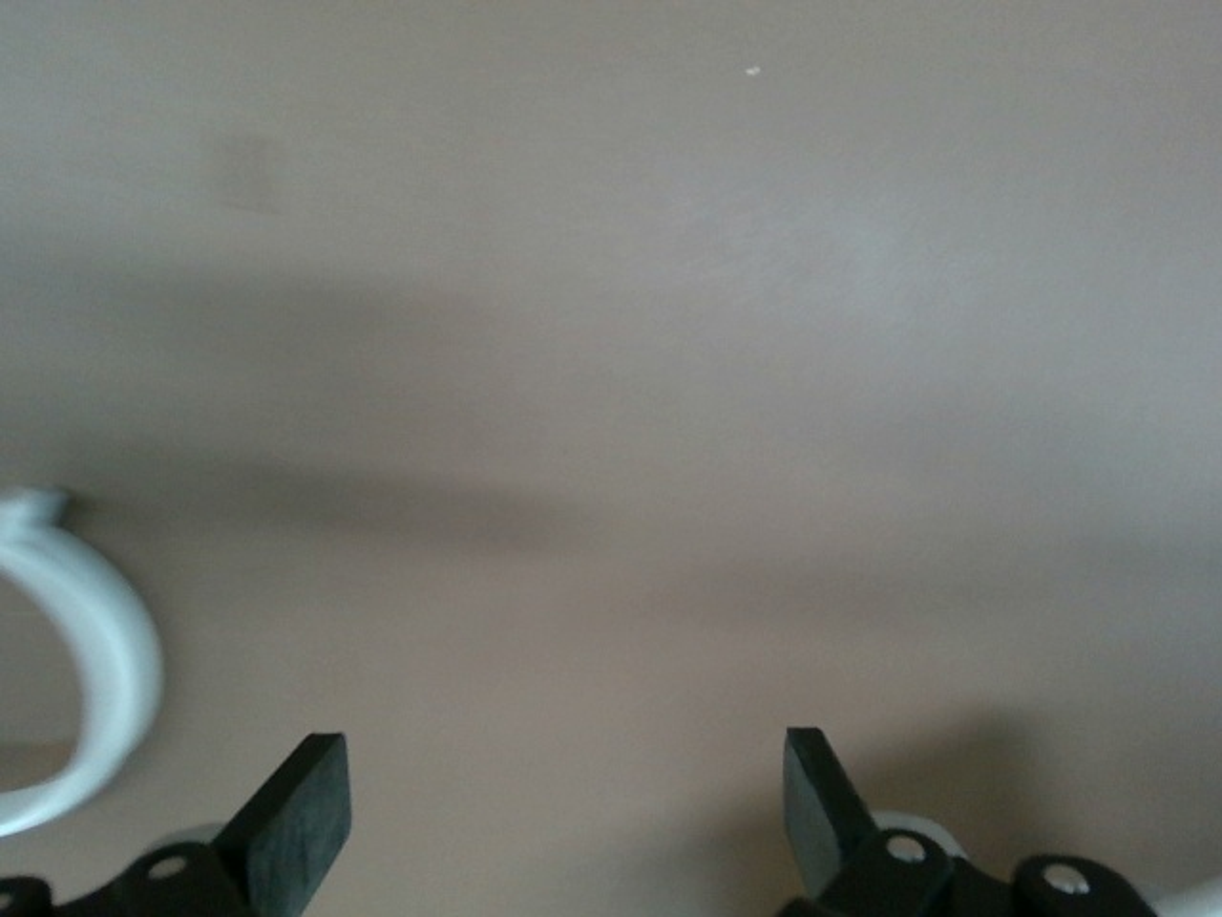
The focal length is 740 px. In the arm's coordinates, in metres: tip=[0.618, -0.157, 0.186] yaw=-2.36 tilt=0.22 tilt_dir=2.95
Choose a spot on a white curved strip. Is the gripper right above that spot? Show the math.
White curved strip: at (104, 625)
Spot straight below the gripper: (541, 484)
Offset right in the picture ≈ -0.202 m
Offset up in the picture ≈ -0.052 m
Picture right, in the arm's axes = (cos(yaw), sin(yaw)) = (cos(-2.36), sin(-2.36)) = (-0.710, -0.704)
Picture up, in the arm's axes = (-sin(yaw), cos(yaw)) = (0.704, -0.710)
Move = offset right × picture right + offset up × picture up = -0.202 × (-0.710, -0.704) + (-0.052) × (0.704, -0.710) = (0.107, 0.179) m
Goal = tip + move = (0.618, -0.157) + (0.107, 0.179) = (0.725, 0.022) m
Length of the move = √(0.107² + 0.179²) = 0.209 m
Lined up (within 0.02 m)? 0.209 ≥ 0.02, so no
